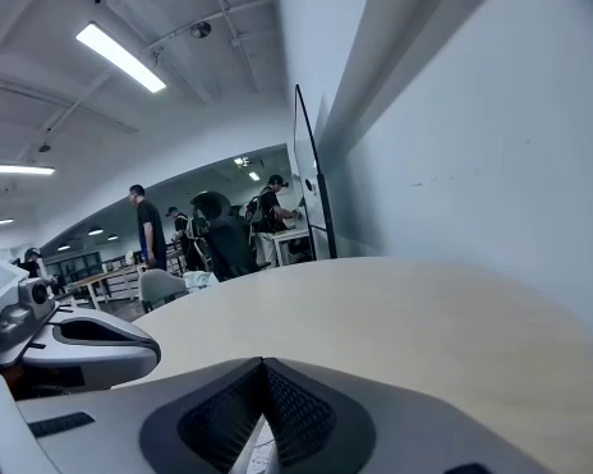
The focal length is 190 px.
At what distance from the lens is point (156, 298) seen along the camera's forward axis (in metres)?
1.104

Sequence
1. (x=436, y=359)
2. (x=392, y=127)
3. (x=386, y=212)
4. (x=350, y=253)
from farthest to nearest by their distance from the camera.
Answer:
(x=350, y=253) → (x=386, y=212) → (x=392, y=127) → (x=436, y=359)

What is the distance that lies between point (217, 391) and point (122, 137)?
4246 millimetres

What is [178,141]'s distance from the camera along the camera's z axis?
2.610 metres

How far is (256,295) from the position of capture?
0.555 metres

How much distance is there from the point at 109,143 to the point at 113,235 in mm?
2353

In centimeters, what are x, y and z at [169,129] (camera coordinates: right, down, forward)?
(-199.6, -182.3, 255.2)

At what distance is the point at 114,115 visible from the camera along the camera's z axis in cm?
190.3

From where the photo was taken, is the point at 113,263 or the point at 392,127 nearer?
the point at 392,127

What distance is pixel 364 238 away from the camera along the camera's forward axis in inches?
54.62

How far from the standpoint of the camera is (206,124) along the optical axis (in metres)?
2.632

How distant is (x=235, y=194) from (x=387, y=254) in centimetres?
349.1

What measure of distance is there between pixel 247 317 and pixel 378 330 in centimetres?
29.1

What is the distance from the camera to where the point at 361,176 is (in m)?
1.227

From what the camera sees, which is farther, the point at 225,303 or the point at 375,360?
the point at 225,303

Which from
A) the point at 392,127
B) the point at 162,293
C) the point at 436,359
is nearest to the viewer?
the point at 436,359

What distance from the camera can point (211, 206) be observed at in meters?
0.876

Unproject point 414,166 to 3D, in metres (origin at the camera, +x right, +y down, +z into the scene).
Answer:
(0.444, -0.266, 0.669)

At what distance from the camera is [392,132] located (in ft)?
2.428

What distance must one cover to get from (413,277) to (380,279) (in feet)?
0.294

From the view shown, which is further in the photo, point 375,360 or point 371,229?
point 371,229

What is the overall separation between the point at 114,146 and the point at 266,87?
2831 mm

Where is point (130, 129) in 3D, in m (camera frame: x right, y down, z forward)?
(-2.696, -1.928, 2.358)
